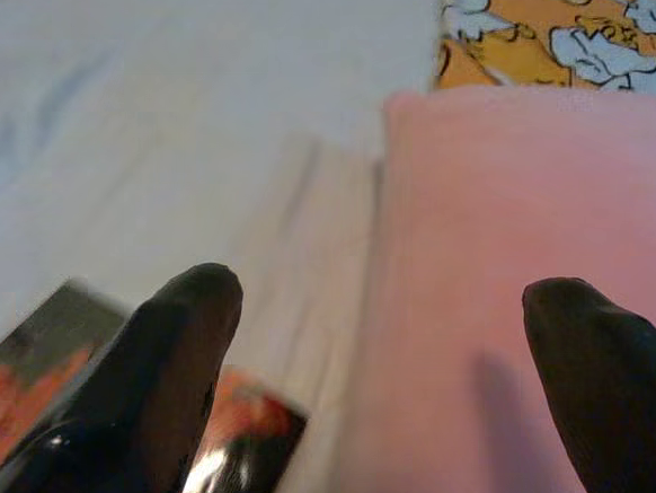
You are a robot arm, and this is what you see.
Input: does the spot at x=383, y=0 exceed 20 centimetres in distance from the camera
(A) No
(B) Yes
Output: B
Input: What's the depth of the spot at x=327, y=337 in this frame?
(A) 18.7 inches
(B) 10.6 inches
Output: B
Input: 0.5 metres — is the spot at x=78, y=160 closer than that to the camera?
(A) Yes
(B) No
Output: A
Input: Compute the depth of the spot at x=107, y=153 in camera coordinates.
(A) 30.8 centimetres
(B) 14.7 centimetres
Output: A
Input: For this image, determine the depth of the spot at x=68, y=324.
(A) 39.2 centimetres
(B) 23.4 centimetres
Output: B
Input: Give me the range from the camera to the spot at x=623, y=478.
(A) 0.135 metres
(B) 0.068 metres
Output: B
